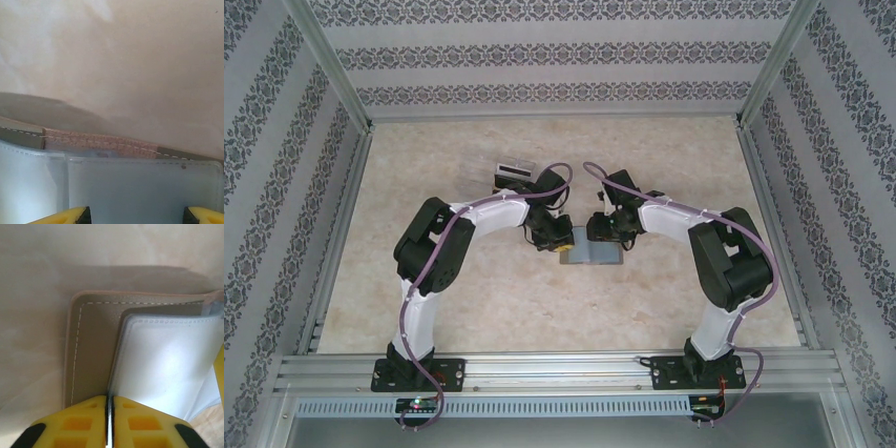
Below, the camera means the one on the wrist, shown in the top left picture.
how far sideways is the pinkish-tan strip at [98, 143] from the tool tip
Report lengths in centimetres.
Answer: 1.6 cm to the left
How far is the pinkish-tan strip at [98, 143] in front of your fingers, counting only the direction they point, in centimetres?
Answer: approximately 2.0 cm
